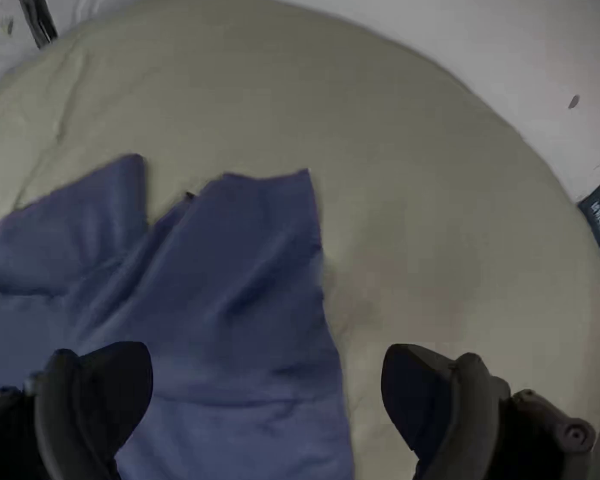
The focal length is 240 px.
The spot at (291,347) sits 15.7 centimeters from the camera.
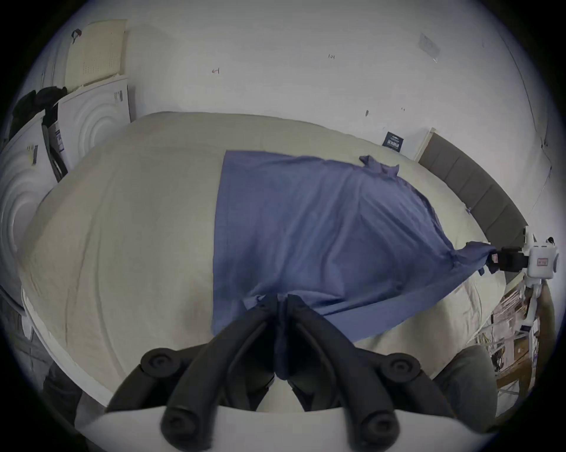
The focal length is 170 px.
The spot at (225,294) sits 18.2 centimeters from the camera.
